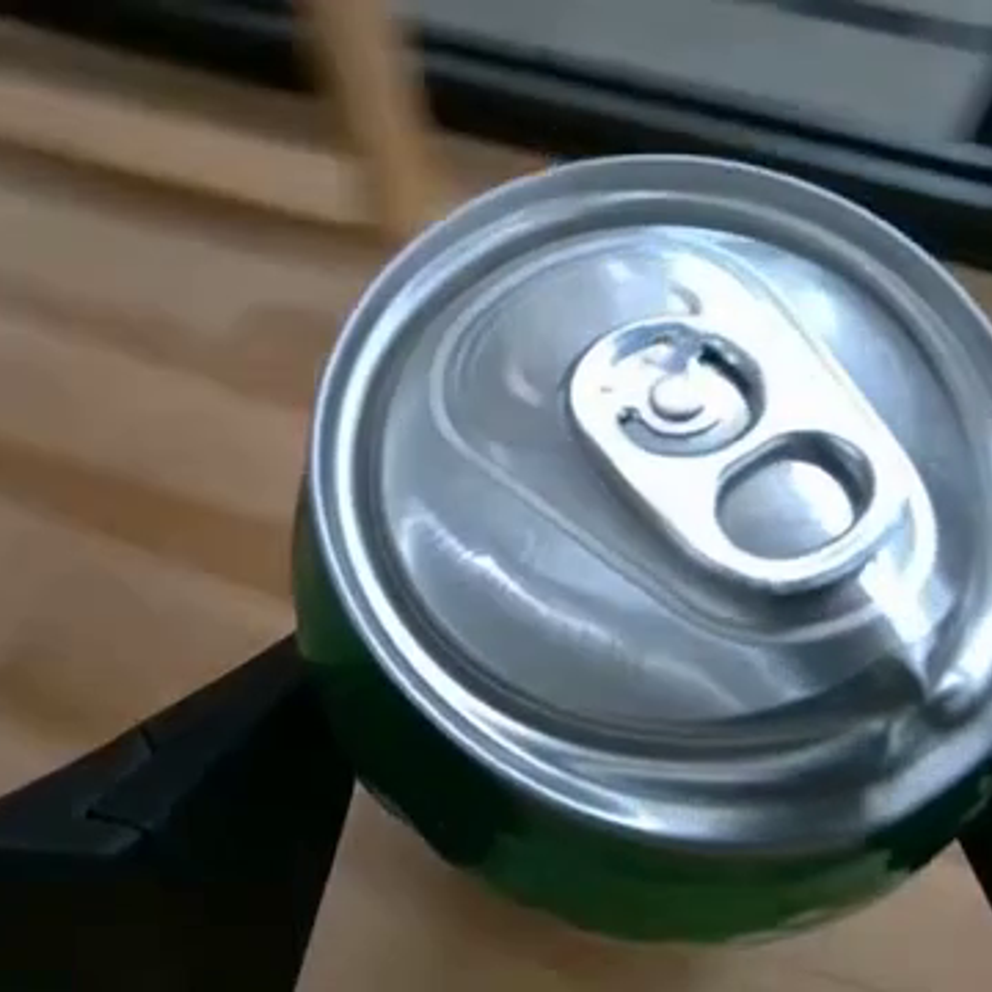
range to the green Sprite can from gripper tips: 3.7 cm
